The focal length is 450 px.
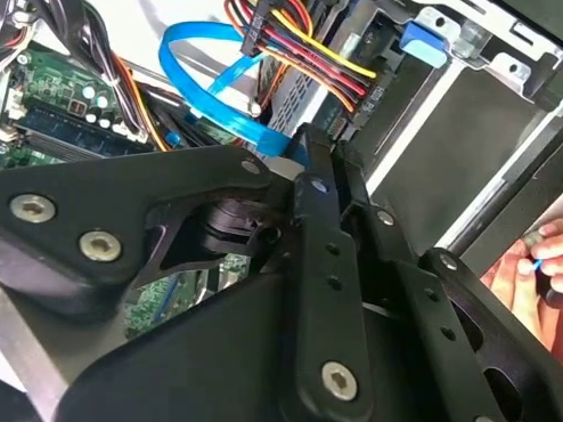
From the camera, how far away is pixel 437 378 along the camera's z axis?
0.073 m

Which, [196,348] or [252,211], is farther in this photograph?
[252,211]

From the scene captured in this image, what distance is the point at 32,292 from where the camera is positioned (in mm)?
67

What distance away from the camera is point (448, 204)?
0.708 feet

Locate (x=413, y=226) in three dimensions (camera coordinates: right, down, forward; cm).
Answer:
(7.2, 0.8, 24.7)

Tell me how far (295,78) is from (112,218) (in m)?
0.163

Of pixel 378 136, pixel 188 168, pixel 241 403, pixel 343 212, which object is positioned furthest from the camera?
pixel 378 136

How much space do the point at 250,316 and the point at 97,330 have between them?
24mm

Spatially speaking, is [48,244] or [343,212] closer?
[48,244]

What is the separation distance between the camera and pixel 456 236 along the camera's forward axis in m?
0.198

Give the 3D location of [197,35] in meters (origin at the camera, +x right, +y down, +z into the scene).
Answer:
(-0.034, -0.071, 0.181)

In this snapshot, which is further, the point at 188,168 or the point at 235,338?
the point at 188,168

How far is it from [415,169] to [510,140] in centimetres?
8.8

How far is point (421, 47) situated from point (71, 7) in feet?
0.457

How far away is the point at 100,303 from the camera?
0.069 metres

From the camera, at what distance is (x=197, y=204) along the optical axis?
3.79 inches

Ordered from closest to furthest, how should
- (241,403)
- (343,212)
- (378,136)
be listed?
(241,403), (343,212), (378,136)

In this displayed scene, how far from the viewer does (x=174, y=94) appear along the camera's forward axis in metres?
0.263

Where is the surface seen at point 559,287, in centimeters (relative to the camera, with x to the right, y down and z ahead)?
(24.7, 6.8, 39.7)

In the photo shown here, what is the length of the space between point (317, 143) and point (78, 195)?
3.14 inches

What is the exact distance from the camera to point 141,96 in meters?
0.258

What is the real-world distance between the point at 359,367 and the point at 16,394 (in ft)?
1.174

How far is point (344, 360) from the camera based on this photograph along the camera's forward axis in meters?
0.067
